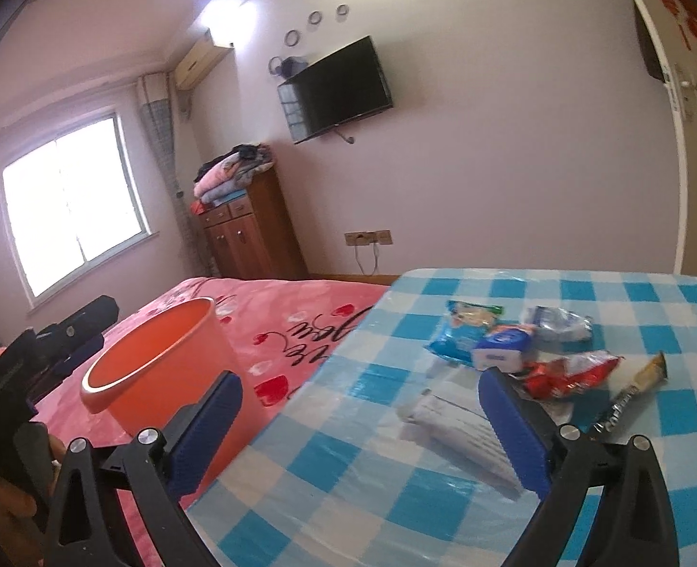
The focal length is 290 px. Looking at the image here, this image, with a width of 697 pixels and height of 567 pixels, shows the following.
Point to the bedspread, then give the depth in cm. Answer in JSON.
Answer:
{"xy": [308, 328], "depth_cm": 69.8}

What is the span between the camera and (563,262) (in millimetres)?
1166

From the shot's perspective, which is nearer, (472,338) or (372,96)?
(472,338)

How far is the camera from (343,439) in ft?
0.858

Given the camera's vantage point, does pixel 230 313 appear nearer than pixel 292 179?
Yes

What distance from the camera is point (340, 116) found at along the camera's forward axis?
4.699 ft

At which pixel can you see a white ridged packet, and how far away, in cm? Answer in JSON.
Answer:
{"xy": [449, 416], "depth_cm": 22.3}

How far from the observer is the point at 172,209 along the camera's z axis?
7.983 ft

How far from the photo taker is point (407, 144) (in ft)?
4.545

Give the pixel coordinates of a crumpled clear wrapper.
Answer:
[559,325]

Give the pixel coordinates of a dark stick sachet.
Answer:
[616, 407]

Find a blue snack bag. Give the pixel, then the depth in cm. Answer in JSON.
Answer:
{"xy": [464, 330], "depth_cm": 30.7}

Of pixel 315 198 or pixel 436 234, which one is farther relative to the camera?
pixel 315 198

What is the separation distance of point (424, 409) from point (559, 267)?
1.380m

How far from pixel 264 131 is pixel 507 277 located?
2053mm

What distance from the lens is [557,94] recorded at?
82.2cm

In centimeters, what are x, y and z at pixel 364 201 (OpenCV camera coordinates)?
(9.5, -49.2, 172.7)

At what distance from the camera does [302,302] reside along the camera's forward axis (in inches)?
32.68

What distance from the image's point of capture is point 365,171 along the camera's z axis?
1615 millimetres

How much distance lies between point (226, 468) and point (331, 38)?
191.6cm

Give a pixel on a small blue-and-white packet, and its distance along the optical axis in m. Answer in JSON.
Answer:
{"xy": [502, 352], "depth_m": 0.241}

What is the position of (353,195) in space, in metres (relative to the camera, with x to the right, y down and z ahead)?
(0.029, -0.541, 1.748)

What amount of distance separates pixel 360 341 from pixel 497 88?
128.6 centimetres
